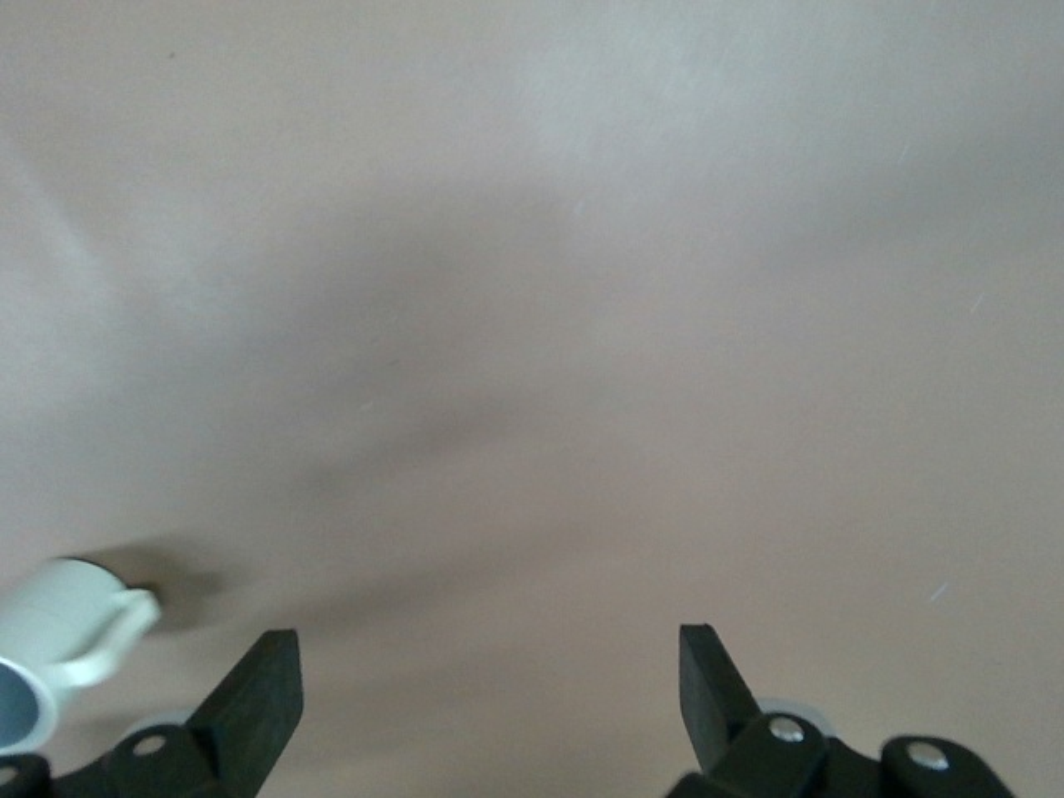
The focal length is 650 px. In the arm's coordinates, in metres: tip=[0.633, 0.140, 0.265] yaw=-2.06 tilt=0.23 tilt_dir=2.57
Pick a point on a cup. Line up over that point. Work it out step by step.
Cup: pixel (72, 619)
Going straight down, the gripper lands at: (522, 349)
Offset right in the image ≈ -0.303 m
Offset up in the image ≈ -0.167 m
Image right, in the arm's axes = (cos(yaw), sin(yaw)) = (cos(-2.06), sin(-2.06)) = (-0.470, -0.883)
Image up, in the arm's axes = (-sin(yaw), cos(yaw)) = (0.883, -0.470)
Move = offset right × image right + offset up × image up = -0.303 × (-0.470, -0.883) + (-0.167) × (0.883, -0.470) = (-0.005, 0.346) m
Goal = tip + move = (0.633, 0.140) + (-0.005, 0.346) = (0.628, 0.486) m
Distance to move = √((-0.005)² + 0.346²) = 0.346 m
Lined up already (within 0.02 m)? 0.346 ≥ 0.02, so no
